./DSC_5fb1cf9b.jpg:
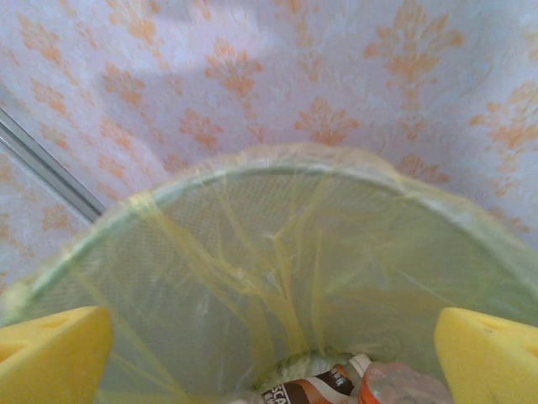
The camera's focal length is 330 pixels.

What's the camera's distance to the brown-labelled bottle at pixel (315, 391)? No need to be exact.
The brown-labelled bottle at pixel (315, 391) appears at a camera distance of 289 millimeters.
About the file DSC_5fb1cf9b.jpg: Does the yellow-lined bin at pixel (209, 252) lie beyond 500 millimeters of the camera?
no
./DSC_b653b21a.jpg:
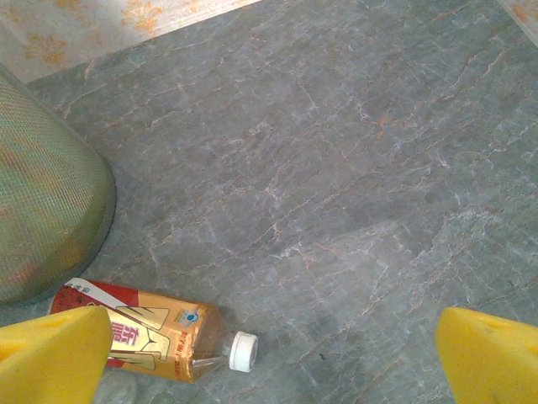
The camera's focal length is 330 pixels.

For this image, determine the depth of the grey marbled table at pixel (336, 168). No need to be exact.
The grey marbled table at pixel (336, 168) is at a depth of 366 millimeters.
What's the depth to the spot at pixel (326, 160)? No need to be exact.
By my estimate, the spot at pixel (326, 160) is 371 millimeters from the camera.
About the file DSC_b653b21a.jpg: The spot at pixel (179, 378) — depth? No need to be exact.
The spot at pixel (179, 378) sits 267 millimeters from the camera.
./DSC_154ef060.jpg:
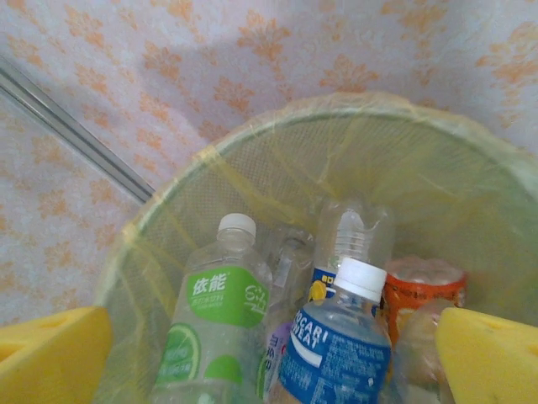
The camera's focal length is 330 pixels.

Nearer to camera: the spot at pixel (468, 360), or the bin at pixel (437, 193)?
Out of the spot at pixel (468, 360) and the bin at pixel (437, 193), closest to the camera is the spot at pixel (468, 360).
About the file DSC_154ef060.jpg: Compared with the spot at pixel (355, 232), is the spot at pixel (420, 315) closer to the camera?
yes
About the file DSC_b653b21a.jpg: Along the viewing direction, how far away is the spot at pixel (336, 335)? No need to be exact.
From where the picture was taken, the spot at pixel (336, 335) is about 304 millimeters away.
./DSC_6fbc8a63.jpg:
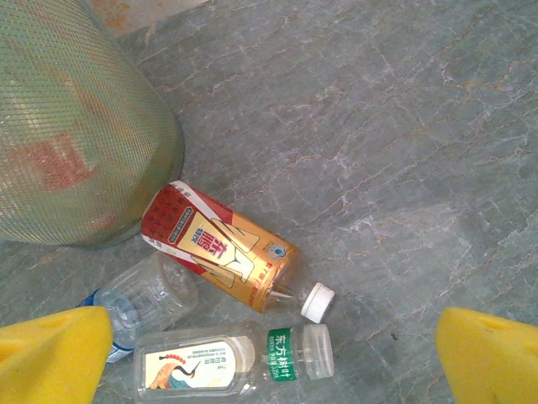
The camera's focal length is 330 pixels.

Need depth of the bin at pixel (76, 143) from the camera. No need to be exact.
The z-distance from the camera to the bin at pixel (76, 143) is 239 millimeters.
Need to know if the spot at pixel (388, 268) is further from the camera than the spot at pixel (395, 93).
no
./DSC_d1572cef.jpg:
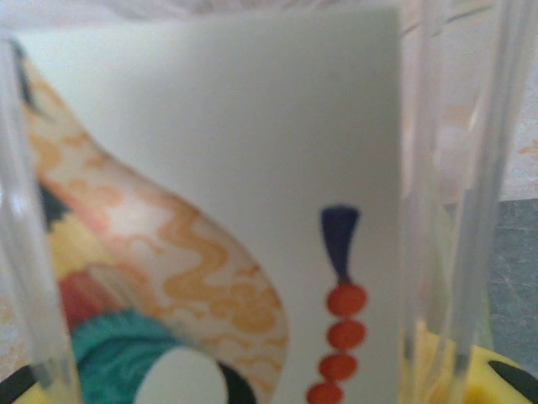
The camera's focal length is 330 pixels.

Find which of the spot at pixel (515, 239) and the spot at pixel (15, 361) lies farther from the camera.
From the camera's viewpoint, the farther of the spot at pixel (515, 239) and the spot at pixel (15, 361) is the spot at pixel (15, 361).
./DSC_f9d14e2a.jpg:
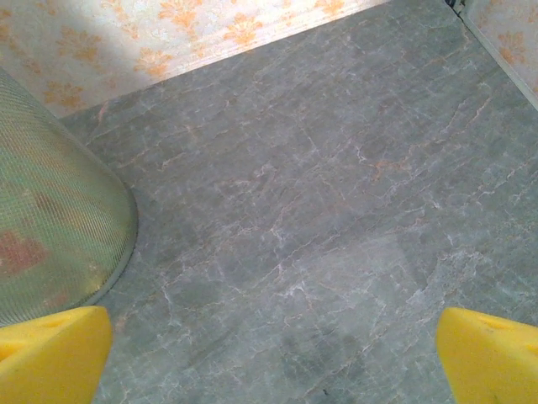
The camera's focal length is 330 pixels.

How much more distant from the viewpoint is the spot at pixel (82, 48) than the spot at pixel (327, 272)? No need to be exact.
From the camera, the spot at pixel (82, 48) is more distant than the spot at pixel (327, 272) by 73 millimeters.
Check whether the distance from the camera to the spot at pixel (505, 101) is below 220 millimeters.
no
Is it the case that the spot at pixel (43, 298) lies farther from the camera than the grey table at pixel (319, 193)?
no
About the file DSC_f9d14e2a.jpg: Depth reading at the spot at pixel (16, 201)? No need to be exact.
The estimated depth of the spot at pixel (16, 201) from the camera is 247 millimeters.
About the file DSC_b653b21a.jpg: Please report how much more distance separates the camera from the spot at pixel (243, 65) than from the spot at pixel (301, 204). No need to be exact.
The extra depth of the spot at pixel (243, 65) over the spot at pixel (301, 204) is 83 millimeters.
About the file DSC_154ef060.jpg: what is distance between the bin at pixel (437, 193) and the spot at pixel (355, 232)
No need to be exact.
Measured point to point, the bin at pixel (437, 193) and the spot at pixel (355, 232) are 74 millimeters apart.
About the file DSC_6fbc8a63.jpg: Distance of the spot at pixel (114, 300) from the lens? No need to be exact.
The range from the camera to the spot at pixel (114, 300) is 293 millimeters.
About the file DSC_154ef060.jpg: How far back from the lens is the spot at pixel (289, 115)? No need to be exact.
The spot at pixel (289, 115) is at a depth of 238 millimeters.
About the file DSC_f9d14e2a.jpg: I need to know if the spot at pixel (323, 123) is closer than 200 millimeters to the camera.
no
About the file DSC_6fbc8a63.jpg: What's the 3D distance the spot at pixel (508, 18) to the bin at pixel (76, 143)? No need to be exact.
The distance of the spot at pixel (508, 18) from the bin at pixel (76, 143) is about 436 millimeters.
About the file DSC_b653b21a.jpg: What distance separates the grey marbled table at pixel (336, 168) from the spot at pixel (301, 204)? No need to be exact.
The grey marbled table at pixel (336, 168) and the spot at pixel (301, 204) sit about 57 millimeters from each other.
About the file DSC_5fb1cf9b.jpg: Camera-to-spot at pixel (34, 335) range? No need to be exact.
The spot at pixel (34, 335) lies at roughly 72 millimeters from the camera.
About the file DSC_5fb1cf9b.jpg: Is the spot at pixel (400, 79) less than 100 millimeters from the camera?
no
